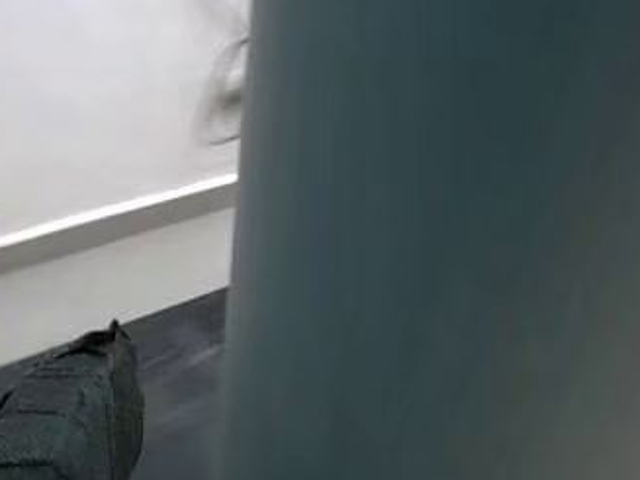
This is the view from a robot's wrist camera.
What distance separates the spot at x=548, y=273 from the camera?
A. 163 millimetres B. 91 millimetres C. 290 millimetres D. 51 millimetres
D. 51 millimetres
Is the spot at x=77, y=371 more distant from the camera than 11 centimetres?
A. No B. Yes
A. No
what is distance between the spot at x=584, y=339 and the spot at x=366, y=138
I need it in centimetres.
1.9 centimetres.
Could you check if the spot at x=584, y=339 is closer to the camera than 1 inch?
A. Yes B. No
B. No
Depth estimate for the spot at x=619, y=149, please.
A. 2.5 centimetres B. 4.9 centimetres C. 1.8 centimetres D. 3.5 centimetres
B. 4.9 centimetres
